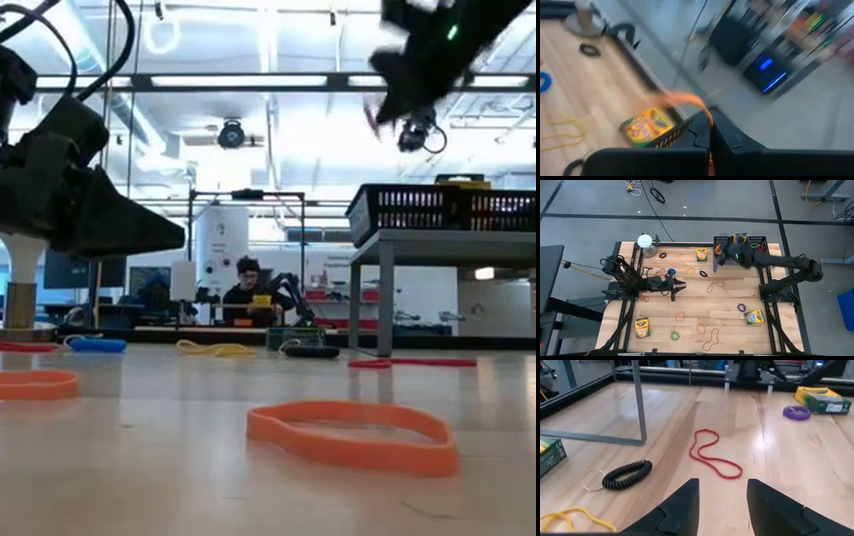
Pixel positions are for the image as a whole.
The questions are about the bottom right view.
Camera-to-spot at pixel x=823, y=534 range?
Around 5.6cm.
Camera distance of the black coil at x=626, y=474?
Around 27.6cm.
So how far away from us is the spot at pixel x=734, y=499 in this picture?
Around 24.3cm.
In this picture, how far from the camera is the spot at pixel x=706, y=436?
Around 36.2cm.
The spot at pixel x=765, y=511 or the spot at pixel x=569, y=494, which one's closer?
The spot at pixel x=765, y=511.
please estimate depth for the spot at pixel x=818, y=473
Around 27.9cm.
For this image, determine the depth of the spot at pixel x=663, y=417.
Around 42.4cm.
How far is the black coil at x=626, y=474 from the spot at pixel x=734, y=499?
Around 13.1cm.
